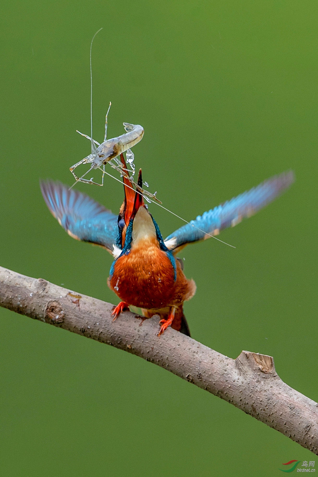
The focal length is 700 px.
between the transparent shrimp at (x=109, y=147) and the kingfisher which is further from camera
kingfisher

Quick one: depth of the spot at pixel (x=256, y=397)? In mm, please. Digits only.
372

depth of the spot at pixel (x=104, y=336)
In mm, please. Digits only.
414

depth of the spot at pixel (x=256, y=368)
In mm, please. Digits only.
376

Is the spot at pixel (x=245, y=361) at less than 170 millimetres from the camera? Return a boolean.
false

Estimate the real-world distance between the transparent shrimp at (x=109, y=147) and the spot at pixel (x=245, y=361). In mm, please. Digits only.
136

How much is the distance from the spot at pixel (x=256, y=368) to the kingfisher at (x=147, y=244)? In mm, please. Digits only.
104

